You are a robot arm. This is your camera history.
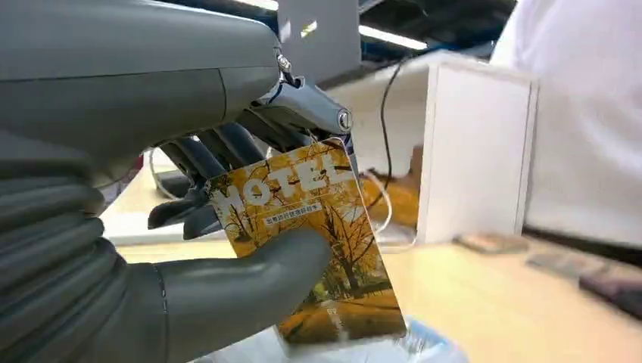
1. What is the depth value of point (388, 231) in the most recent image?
48.4 cm
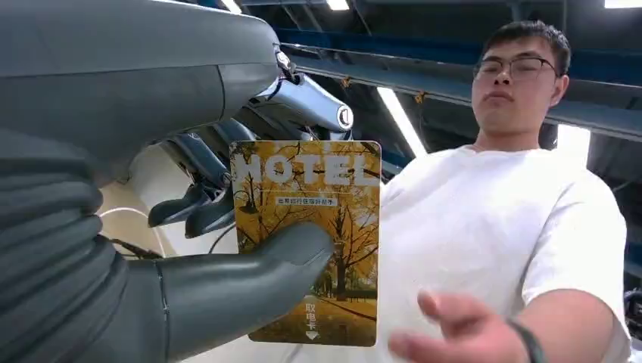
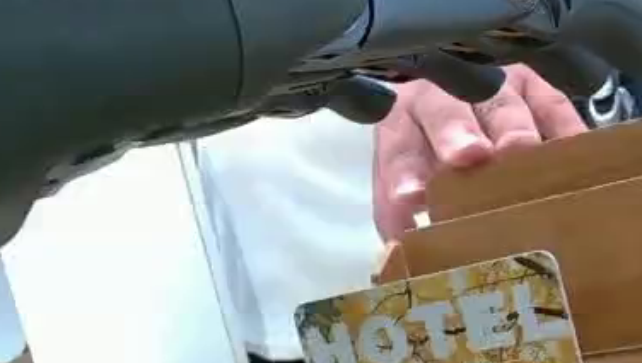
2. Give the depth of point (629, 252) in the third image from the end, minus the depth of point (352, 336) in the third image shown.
26.1 cm
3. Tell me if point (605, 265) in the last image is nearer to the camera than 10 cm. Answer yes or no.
no
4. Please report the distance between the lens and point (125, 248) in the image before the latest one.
67.5 cm
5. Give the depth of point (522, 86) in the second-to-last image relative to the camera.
57.8 cm
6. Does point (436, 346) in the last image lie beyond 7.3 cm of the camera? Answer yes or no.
yes
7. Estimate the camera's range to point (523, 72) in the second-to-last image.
57.3 cm
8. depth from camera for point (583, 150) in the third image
24.1 cm
